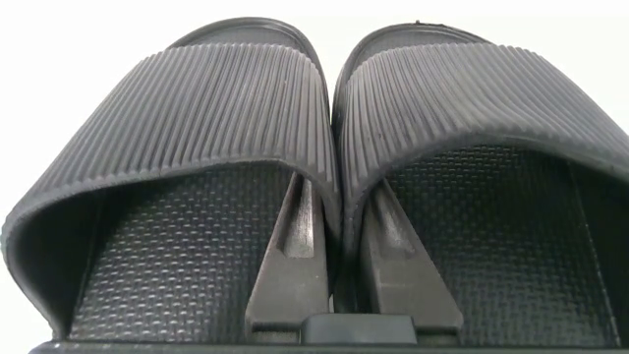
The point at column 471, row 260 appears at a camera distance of 0.094 meters.
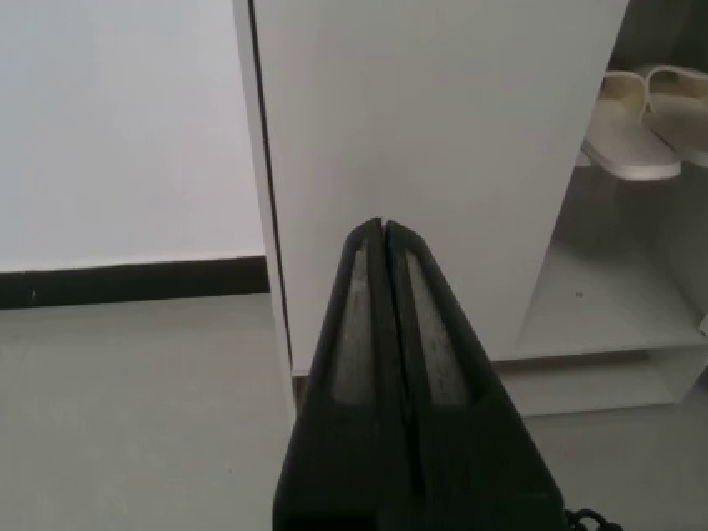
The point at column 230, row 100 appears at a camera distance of 0.736 meters.
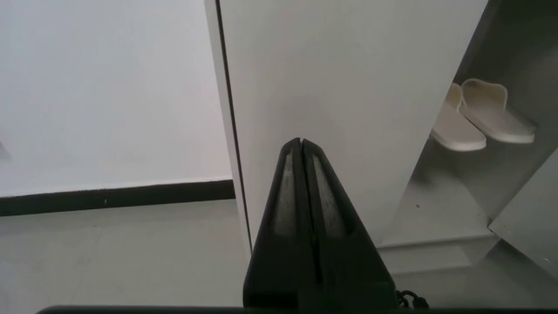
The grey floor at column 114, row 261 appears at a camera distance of 0.755 meters.
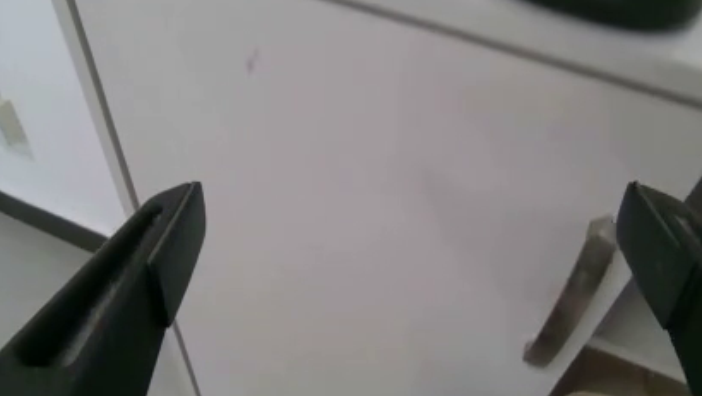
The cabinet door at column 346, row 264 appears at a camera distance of 0.322 meters.
